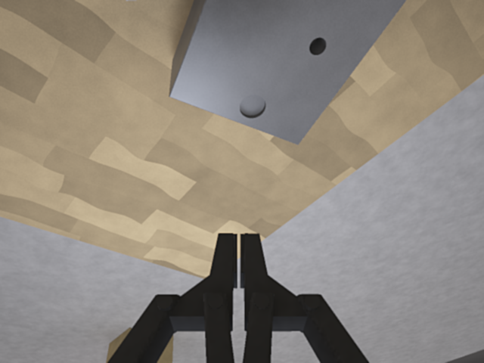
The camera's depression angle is 46 degrees.
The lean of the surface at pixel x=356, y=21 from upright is 90 degrees.
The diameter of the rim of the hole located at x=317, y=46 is 1 cm.
